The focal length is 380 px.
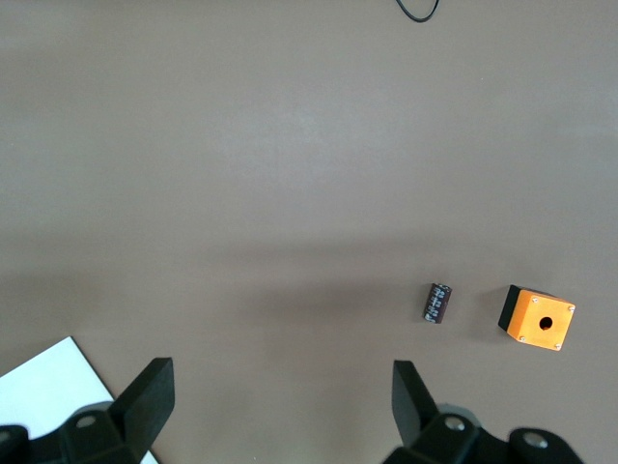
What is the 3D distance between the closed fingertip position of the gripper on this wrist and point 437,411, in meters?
0.069

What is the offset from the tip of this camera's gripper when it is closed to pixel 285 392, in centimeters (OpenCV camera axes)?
(-3.6, 22.5, 50.2)

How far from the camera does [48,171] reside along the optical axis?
2.019ft

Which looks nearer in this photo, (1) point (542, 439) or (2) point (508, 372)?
(1) point (542, 439)

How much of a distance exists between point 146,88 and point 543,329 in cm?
74.1

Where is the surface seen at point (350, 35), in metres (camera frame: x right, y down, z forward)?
(0.060, -0.310, 0.582)

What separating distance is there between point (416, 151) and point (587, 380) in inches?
20.11

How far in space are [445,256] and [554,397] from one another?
0.332 metres

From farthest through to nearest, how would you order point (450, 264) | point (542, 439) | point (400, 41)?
point (450, 264) > point (400, 41) > point (542, 439)

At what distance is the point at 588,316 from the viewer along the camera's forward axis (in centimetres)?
64.1

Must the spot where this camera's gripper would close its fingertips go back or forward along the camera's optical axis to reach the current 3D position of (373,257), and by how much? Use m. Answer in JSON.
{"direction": "forward", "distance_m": 0.466}

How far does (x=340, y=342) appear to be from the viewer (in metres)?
0.652

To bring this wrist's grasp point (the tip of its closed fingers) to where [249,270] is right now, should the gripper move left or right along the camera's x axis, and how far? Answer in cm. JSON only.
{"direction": "left", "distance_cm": 9.4}

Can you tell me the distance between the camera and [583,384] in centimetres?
65.9

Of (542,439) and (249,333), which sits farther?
(249,333)

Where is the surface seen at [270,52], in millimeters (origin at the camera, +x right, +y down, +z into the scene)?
(-64, -285, 586)

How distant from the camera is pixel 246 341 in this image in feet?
2.142

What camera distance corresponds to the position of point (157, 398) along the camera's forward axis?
0.136m

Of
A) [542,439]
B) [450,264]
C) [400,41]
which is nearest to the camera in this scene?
[542,439]

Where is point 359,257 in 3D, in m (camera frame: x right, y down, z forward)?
(0.081, 0.040, 0.630)

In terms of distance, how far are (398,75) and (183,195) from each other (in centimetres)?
39.7

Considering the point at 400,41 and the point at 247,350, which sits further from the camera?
the point at 247,350

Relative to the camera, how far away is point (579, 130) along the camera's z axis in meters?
0.598

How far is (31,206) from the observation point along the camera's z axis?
2.047 ft

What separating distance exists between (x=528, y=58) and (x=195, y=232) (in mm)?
605

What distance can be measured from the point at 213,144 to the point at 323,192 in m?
0.196

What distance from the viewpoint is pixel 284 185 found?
615 mm
